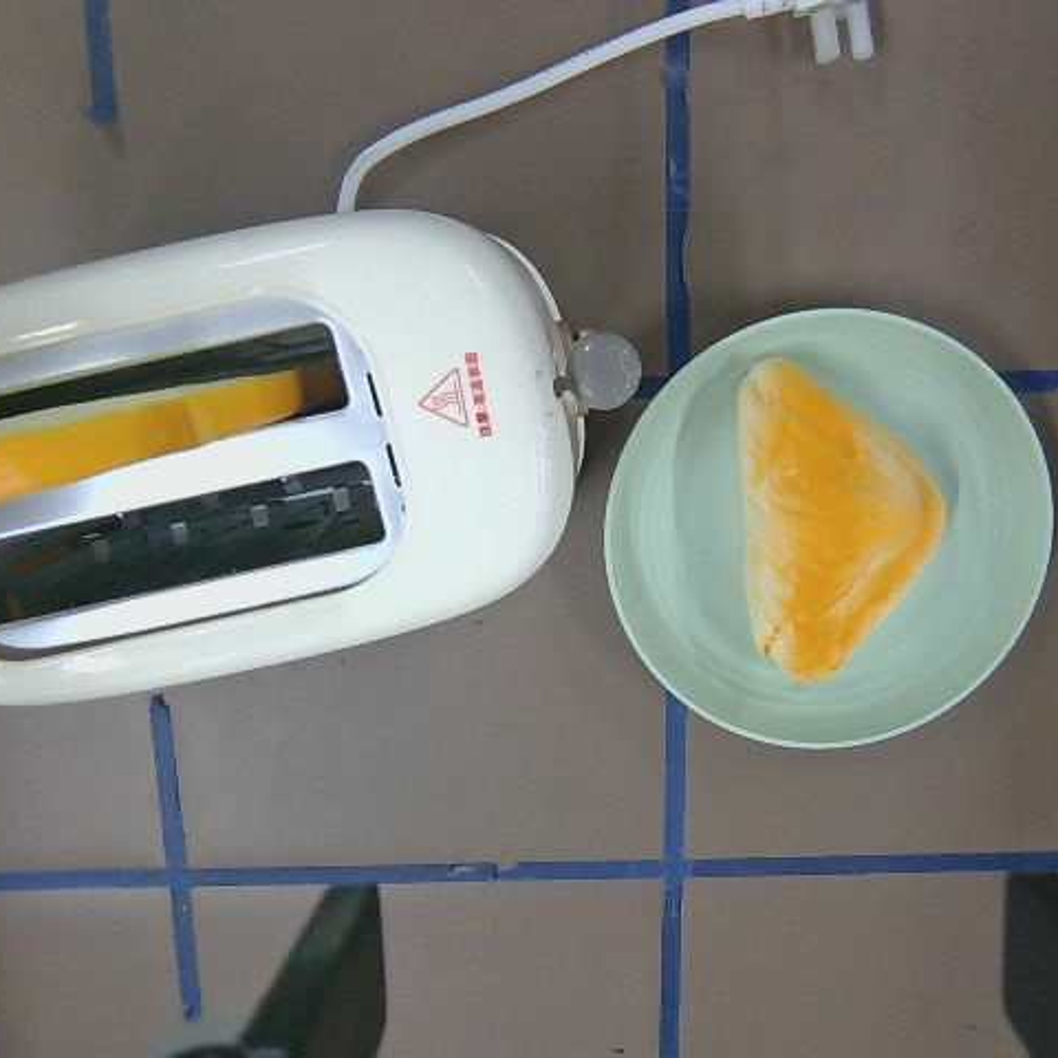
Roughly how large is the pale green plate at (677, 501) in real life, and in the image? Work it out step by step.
Actual size ~ 19.7 cm
Opposite edges: (607, 527), (1050, 527)
Apparent size = 1050 - 607 = 443 px
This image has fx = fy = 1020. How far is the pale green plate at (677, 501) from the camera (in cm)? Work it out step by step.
Depth = focal length * actual size / apparent size = 1020 * 19.7 / 443 = 45.4 cm
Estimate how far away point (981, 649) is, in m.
0.47
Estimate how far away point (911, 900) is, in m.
0.51
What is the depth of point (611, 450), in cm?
46.2
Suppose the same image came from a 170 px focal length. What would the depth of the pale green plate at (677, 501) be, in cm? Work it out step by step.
Depth = focal length * actual size / apparent size = 170 * 19.7 / 443 = 7.6 cm
